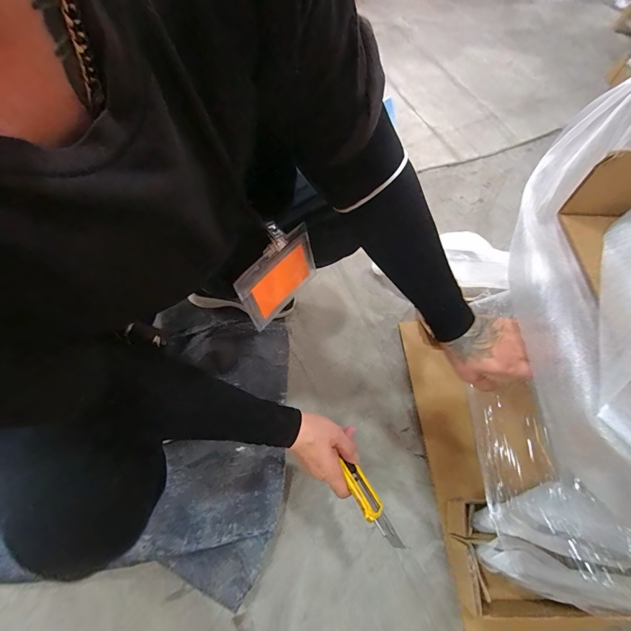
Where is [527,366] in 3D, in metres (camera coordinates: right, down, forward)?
(0.257, 0.061, 0.402)

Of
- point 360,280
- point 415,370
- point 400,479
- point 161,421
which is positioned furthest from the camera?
point 360,280

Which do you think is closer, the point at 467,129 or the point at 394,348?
the point at 394,348

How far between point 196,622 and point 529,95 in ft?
5.773

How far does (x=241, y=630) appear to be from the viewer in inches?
21.90

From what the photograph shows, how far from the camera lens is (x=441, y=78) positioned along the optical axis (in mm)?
1273

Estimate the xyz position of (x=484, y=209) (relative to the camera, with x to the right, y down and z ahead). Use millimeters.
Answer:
(486, -305, 952)

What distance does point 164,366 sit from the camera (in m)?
0.404

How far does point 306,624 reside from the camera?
570 millimetres

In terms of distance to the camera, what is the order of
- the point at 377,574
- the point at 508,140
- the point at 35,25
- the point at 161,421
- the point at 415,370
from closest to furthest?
the point at 35,25
the point at 161,421
the point at 377,574
the point at 415,370
the point at 508,140

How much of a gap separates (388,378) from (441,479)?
224 mm

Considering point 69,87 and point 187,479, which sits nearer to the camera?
point 69,87

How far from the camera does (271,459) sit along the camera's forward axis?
643mm

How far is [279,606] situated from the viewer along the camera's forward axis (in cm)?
57.8

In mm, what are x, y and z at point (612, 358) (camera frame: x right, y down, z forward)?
(269, 39, 300)

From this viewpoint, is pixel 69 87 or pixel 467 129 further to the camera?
pixel 467 129

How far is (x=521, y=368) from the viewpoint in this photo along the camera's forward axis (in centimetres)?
40.4

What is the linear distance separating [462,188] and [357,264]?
0.445m

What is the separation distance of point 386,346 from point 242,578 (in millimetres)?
520

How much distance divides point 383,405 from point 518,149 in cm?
97.6

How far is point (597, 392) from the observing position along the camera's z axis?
302 mm

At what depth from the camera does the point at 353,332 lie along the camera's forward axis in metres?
0.798

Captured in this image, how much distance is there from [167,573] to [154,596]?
0.035m
